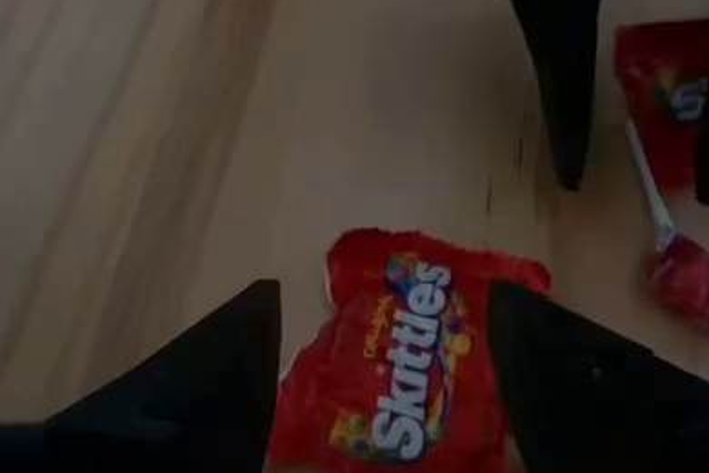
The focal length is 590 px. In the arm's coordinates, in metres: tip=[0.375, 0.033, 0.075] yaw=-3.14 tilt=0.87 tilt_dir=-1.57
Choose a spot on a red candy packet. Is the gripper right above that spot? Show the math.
Red candy packet: at (389, 421)
Going straight down, the gripper lands at: (375, 390)
Gap right in the picture ≈ 0.004 m
Gap up in the picture ≈ -0.008 m
Picture right, in the arm's axes = (cos(yaw), sin(yaw)) = (cos(-3.14), sin(-3.14)) = (-1.000, -0.002)
Picture up, in the arm's axes = (-sin(yaw), cos(yaw)) = (0.002, -1.000)
Move = gap right × picture right + gap up × picture up = 0.004 × (-1.000, -0.002) + (-0.008) × (0.002, -1.000) = (-0.004, 0.008) m
New position = tip + move = (0.375, 0.033) + (-0.004, 0.008) = (0.371, 0.041) m
Distance to move = √((-0.004)² + 0.008²) = 0.009 m
Lined up (within 0.02 m)? 0.009 < 0.02, so yes
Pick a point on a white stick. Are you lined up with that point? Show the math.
White stick: at (659, 213)
Going straight down, the gripper lands at: (375, 390)
Gap right in the picture ≈ 0.099 m
Gap up in the picture ≈ 0.061 m
Picture right, in the arm's axes = (cos(yaw), sin(yaw)) = (cos(-3.14), sin(-3.14)) = (-1.000, -0.002)
Picture up, in the arm's axes = (-sin(yaw), cos(yaw)) = (0.002, -1.000)
Move = gap right × picture right + gap up × picture up = 0.099 × (-1.000, -0.002) + 0.061 × (0.002, -1.000) = (-0.099, -0.061) m
New position = tip + move = (0.375, 0.033) + (-0.099, -0.061) = (0.276, -0.028) m
Distance to move = √((-0.099)² + (-0.061)²) = 0.116 m
Lined up (within 0.02 m)? 0.116 ≥ 0.02, so no
